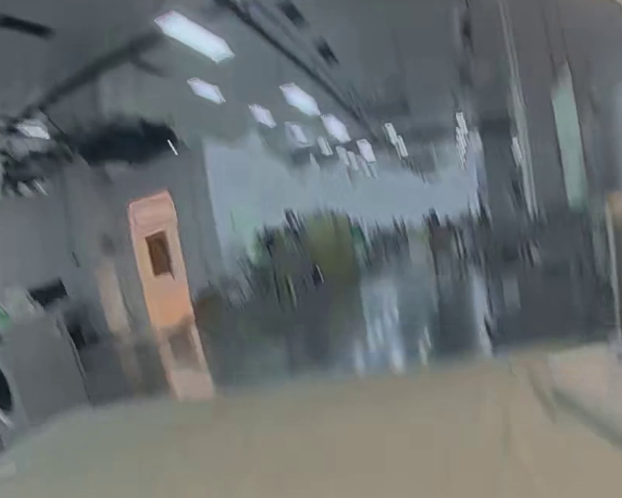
1. Need the farther of pixel <326, 448> and pixel <167, 425> from the camera.
Pixel <167, 425>.
2. Need the farther of pixel <424, 410> and pixel <477, 438> from the camera.
Pixel <424, 410>.
3. Estimate the camera's range to pixel <240, 466>. Measure in centimetres.
86.1 cm.
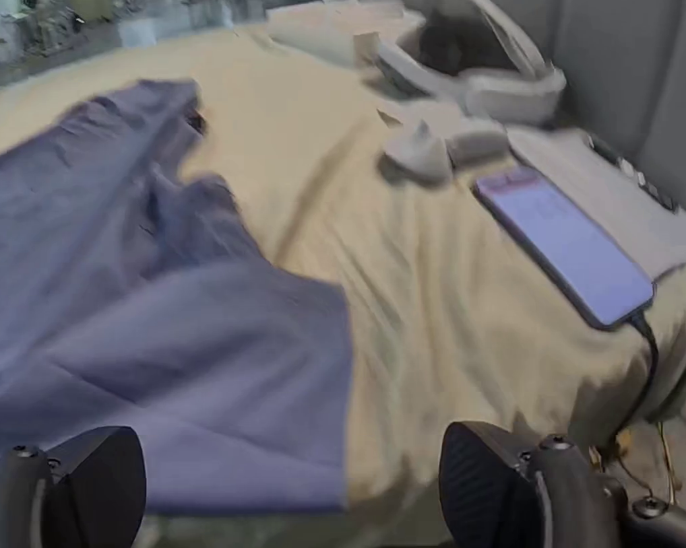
4. Need the farther of pixel <238, 191> and pixel <140, 274> from the camera.
Pixel <238, 191>.
5. Need the farther of pixel <387, 298> and pixel <622, 246> from the camera.
Pixel <622, 246>.
6. Estimate the camera's range to pixel <405, 137>. Measure in centimetres.
31.1 cm.
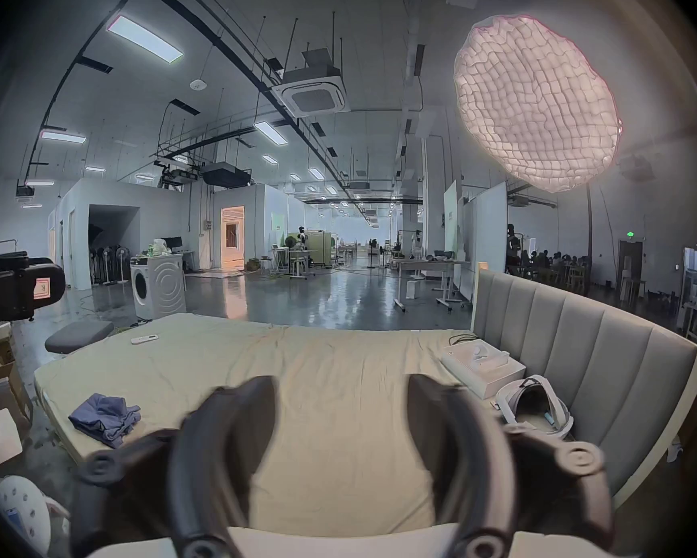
7. Need the farther of pixel <487, 172> and pixel <312, 190> from the camera.
Pixel <312, 190>.
8. Need the farther of pixel <343, 448> and pixel <153, 350> from the camera.
Pixel <153, 350>.
9. Estimate the camera's range to pixel <438, 279>. Measure in centimetres.
580.3 cm.
